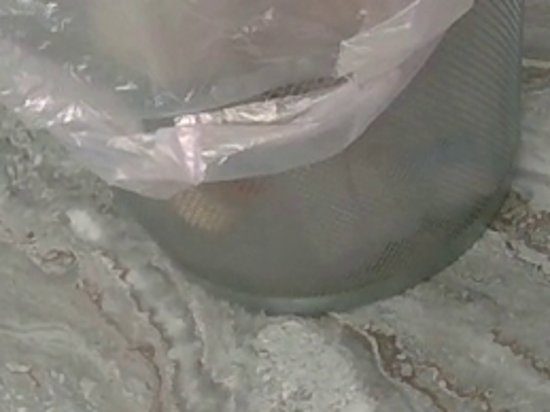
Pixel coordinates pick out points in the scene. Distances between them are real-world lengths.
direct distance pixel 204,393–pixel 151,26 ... 23cm
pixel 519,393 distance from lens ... 36cm
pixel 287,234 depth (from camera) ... 35cm
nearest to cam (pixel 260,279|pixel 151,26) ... pixel 151,26
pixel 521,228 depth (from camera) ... 41cm
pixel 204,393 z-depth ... 40cm
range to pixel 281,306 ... 41cm
